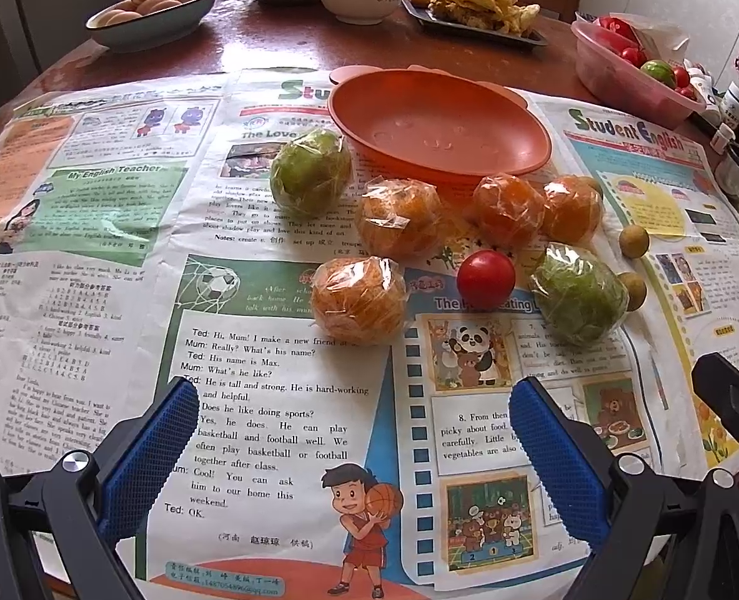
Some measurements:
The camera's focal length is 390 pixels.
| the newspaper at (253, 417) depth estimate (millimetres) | 148 |
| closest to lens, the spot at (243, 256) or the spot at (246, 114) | spot at (243, 256) |
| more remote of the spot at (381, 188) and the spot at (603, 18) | spot at (603, 18) |
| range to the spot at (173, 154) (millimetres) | 231 |
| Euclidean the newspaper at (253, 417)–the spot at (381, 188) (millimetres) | 121 |
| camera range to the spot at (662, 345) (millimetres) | 189 |
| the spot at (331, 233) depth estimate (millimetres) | 205 |
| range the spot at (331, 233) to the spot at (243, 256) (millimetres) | 49 |
